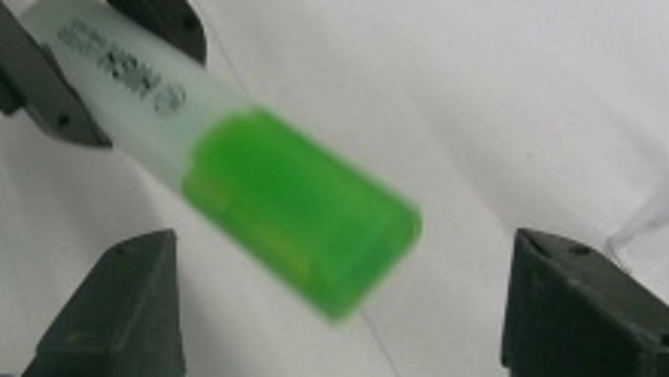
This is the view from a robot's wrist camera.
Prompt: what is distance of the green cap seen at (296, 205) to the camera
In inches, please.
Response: ~4.7in

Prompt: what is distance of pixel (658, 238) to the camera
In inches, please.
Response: ~8.7in

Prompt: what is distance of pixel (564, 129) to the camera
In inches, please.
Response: ~9.7in

